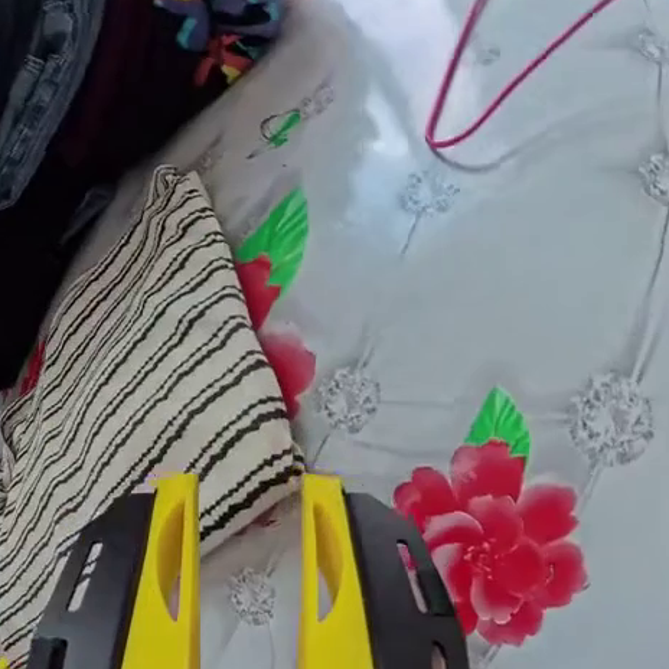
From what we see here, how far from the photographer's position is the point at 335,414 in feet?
0.646

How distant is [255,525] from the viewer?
0.193m

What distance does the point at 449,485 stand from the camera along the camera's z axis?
0.516 feet

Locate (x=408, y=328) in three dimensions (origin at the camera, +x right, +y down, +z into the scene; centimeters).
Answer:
(3.5, -0.4, 19.5)

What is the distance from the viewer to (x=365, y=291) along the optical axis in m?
0.216

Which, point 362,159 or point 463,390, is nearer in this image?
point 463,390

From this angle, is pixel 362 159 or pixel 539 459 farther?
pixel 362 159

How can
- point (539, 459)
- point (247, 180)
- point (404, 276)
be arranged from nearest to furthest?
point (539, 459), point (404, 276), point (247, 180)

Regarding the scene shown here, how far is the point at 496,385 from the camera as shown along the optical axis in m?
0.165

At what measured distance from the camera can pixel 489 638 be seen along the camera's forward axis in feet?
0.400

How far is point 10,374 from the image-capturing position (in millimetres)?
515

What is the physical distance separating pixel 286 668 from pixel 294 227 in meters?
0.253

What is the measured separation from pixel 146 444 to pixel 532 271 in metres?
0.236

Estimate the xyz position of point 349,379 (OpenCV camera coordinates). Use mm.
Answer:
(8, 22, 201)

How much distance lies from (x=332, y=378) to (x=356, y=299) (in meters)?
0.043

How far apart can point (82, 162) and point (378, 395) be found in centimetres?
44.4

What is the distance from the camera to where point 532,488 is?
14.2 centimetres

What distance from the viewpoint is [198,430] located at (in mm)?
214

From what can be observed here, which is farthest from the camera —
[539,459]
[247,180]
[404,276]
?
[247,180]

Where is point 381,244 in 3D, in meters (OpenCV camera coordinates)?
(0.025, -0.048, 0.222)

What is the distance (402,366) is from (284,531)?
0.324 feet

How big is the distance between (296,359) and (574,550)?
0.160 meters

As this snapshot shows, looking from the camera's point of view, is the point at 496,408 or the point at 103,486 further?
the point at 103,486
